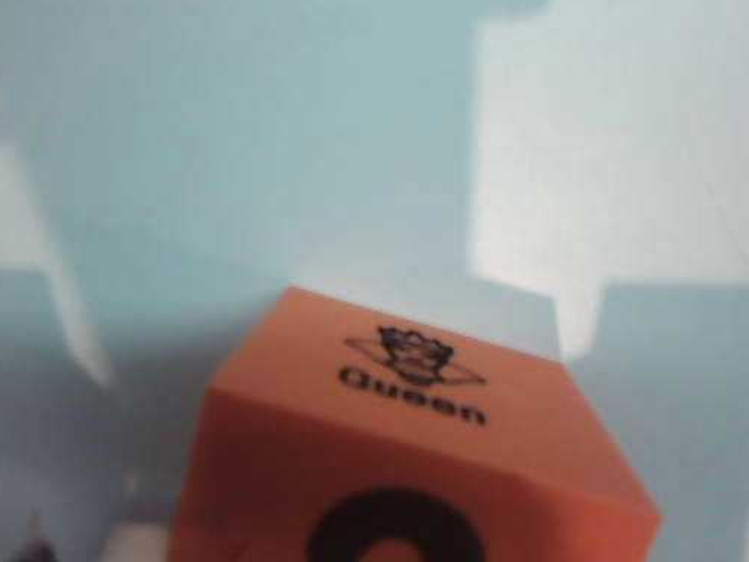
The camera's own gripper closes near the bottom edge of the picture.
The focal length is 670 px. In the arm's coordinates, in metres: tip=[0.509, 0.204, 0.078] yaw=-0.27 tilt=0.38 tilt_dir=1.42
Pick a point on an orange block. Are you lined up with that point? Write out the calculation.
Orange block: at (408, 487)
Going straight down, the gripper lands at: (316, 561)
Offset right in the picture: about 0.013 m
Offset up in the picture: about 0.021 m
Picture right, in the arm's axes = (cos(yaw), sin(yaw)) = (cos(-0.27), sin(-0.27)) = (0.964, -0.267)
Picture up, in the arm's axes = (-sin(yaw), cos(yaw)) = (0.267, 0.964)
Move = offset right * picture right + offset up * picture up = 0.013 * (0.964, -0.267) + 0.021 * (0.267, 0.964) = (0.018, 0.017) m
New position = tip + move = (0.509, 0.204) + (0.018, 0.017) = (0.527, 0.221) m
Distance to move = sqrt(0.018^2 + 0.017^2) = 0.025 m
Lined up (within 0.02 m)? 0.025 >= 0.02, so no
